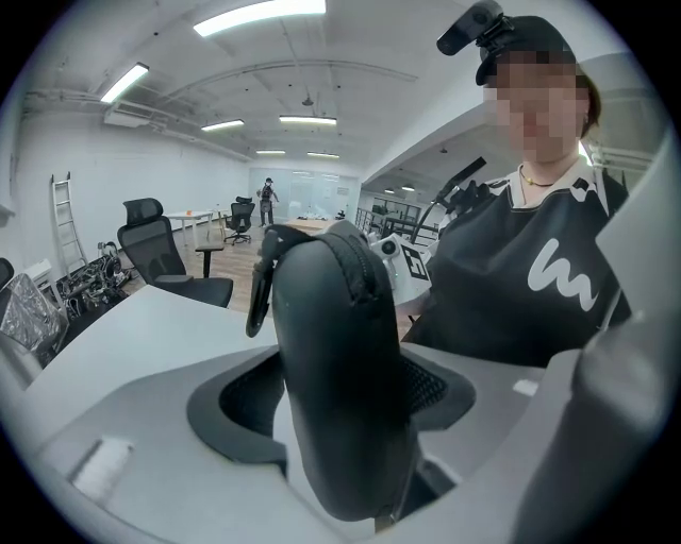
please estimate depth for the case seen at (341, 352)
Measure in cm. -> 7.5 cm
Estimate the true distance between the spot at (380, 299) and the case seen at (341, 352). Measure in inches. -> 1.3 in
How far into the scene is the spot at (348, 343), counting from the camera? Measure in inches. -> 3.0 in
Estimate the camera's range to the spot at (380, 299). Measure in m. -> 0.082 m
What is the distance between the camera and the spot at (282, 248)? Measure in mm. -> 96 mm
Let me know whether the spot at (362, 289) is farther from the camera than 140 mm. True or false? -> false
